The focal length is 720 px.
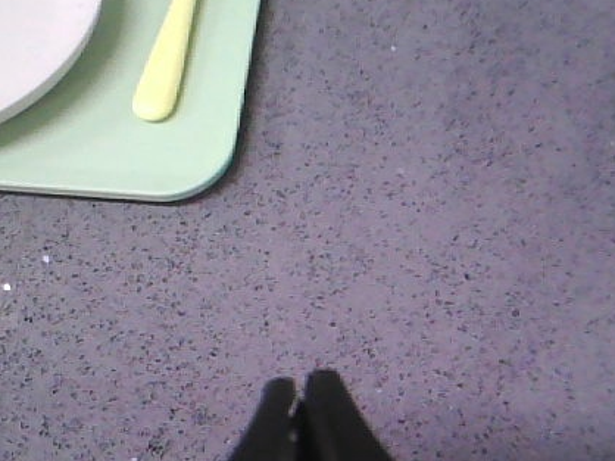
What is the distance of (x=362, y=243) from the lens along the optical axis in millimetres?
346

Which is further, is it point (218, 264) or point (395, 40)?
point (395, 40)

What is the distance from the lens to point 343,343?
32.2 centimetres

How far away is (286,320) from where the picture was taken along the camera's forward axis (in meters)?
0.328

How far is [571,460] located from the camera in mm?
296

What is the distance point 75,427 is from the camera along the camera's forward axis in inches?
12.09

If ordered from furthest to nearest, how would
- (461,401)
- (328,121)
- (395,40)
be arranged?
(395,40)
(328,121)
(461,401)

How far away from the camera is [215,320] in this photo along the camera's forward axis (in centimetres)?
32.9

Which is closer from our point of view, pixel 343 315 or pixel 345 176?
pixel 343 315

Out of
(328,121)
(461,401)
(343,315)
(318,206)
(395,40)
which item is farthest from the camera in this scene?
(395,40)

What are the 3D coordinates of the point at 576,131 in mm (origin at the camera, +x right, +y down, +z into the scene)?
(138, -51, 376)

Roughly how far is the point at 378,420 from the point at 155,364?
0.101m

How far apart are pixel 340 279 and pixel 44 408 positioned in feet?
0.464

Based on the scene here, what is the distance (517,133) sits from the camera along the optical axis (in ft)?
1.234

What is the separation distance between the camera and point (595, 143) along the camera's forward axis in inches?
14.63

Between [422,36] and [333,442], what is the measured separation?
0.354 m

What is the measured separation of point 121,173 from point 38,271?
63mm

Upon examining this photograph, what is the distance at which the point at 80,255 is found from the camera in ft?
1.140

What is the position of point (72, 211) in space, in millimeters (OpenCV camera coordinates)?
(-117, -10, 360)

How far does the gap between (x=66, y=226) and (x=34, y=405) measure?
0.089m

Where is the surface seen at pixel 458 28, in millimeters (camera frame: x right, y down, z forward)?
(85, -114, 413)

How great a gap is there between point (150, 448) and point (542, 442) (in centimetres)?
16.1

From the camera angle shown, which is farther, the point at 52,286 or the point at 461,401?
the point at 52,286
